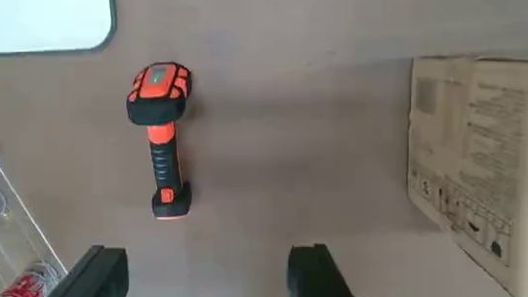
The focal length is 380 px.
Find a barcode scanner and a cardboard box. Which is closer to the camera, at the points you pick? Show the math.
Barcode scanner: pixel (159, 136), depth: about 44.9 cm
Cardboard box: pixel (480, 159), depth: about 35.6 cm
Compare the depths: 35.6 < 44.9
Closer: cardboard box
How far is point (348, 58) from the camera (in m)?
0.505
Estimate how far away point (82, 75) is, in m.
0.521
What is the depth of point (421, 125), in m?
0.480
